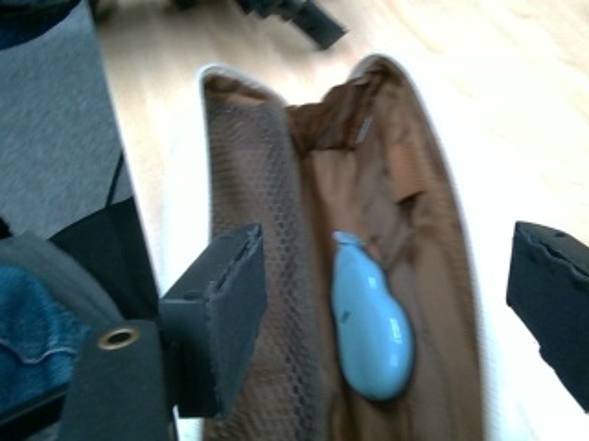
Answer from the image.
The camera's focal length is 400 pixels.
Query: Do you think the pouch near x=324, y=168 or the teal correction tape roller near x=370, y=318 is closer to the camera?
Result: teal correction tape roller
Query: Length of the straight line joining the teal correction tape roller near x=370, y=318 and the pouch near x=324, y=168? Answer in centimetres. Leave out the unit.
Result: 11.1
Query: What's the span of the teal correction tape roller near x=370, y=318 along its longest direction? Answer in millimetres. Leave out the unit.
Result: 85
